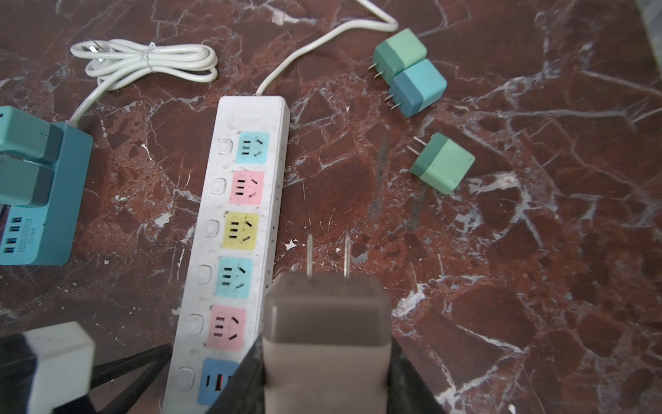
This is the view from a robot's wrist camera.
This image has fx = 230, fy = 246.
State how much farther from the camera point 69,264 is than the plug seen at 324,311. Point 69,264 is 20.9 centimetres farther back.
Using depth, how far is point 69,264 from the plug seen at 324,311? 36.8 centimetres
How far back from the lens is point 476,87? Roughly 27.3 centimetres from the viewpoint.
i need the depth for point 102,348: Depth: 25.2 centimetres.
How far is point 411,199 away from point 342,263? Best guess: 9.9 centimetres.
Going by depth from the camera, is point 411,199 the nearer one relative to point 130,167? yes
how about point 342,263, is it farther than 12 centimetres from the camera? yes
